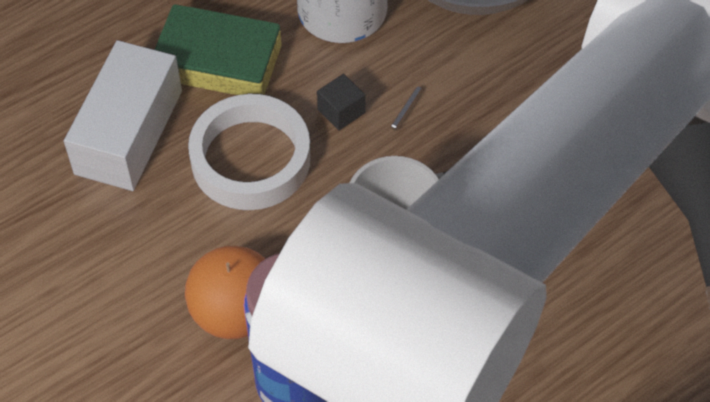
Tell me the distance from the viewpoint to the point at 400,39.
=> 124.7 centimeters
Depth of the sponge seen at 221,49 from the viewer?
=> 120.5 centimeters
camera to the block seen at 341,101 distance pls
=> 117.6 centimeters
From where this photo was taken, how far away is the point at 609,219?
=> 114.9 centimeters
What distance separates the point at 359,279 from the camera?
=> 54.6 centimeters
